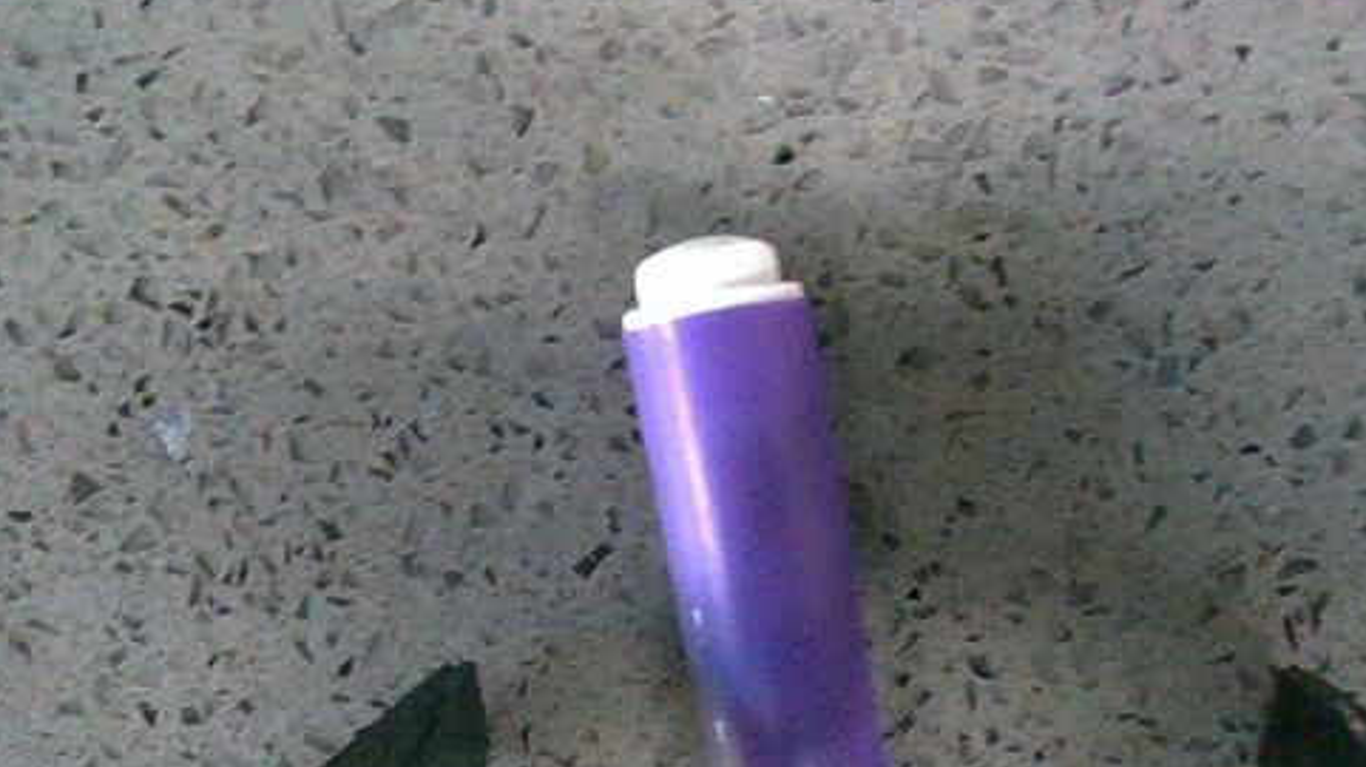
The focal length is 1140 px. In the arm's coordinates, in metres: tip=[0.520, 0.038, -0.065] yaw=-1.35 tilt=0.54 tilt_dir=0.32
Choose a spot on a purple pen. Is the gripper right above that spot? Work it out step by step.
Purple pen: at (788, 748)
Spot straight below the gripper: (857, 715)
Gap right in the picture ≈ -0.005 m
Gap up in the picture ≈ -0.001 m
Picture right, in the arm's axes = (cos(yaw), sin(yaw)) = (cos(-1.35), sin(-1.35)) = (0.219, -0.976)
Picture up, in the arm's axes = (-sin(yaw), cos(yaw)) = (0.976, 0.219)
Move = gap right · picture right + gap up · picture up = -0.005 · (0.219, -0.976) + (-0.001) · (0.976, 0.219) = (-0.002, 0.005) m
New position = tip + move = (0.520, 0.038) + (-0.002, 0.005) = (0.518, 0.043) m
Distance to move = √((-0.002)² + 0.005²) = 0.005 m
Lined up (within 0.02 m)? 0.005 < 0.02, so yes
